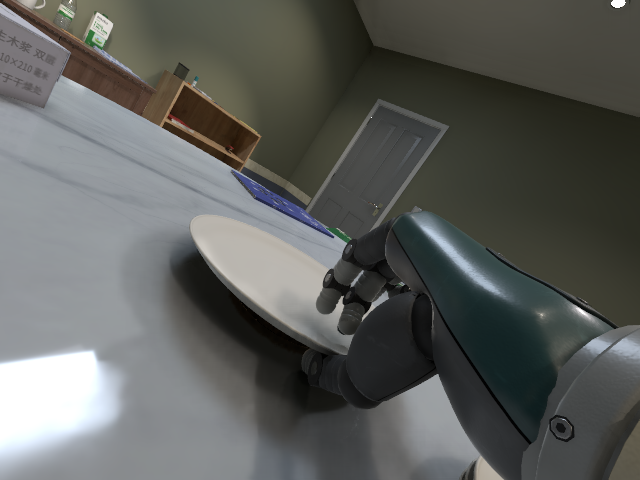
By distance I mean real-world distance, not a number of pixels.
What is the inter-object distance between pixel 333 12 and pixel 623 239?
3.13m

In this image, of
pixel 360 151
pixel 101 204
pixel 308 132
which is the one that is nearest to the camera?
pixel 101 204

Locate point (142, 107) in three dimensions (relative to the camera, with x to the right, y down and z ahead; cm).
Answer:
(-113.0, -84.4, 180.2)

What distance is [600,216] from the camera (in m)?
2.11

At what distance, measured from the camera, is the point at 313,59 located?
9.640ft

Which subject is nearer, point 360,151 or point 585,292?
point 585,292

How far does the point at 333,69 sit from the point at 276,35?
0.84 m

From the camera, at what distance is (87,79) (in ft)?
5.13

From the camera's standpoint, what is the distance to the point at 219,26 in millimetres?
2210

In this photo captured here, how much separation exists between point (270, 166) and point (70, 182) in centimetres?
327.5

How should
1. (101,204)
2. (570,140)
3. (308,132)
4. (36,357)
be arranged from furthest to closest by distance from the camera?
(308,132) > (570,140) > (101,204) > (36,357)

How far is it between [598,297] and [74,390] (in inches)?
113.22

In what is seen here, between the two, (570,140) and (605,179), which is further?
(570,140)

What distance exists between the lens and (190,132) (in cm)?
218.2

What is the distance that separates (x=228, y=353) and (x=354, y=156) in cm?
330.0

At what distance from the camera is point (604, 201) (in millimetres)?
2110

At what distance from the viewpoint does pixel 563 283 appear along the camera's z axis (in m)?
2.15

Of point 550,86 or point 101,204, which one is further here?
point 550,86

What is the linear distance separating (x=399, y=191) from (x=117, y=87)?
239.2cm

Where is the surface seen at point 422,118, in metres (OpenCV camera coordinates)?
(1.055, -1.250, 2.911)

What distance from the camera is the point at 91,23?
5.545 feet

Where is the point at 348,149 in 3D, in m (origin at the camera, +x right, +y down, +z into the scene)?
(0.332, -1.055, 3.297)

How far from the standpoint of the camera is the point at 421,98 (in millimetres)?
2968
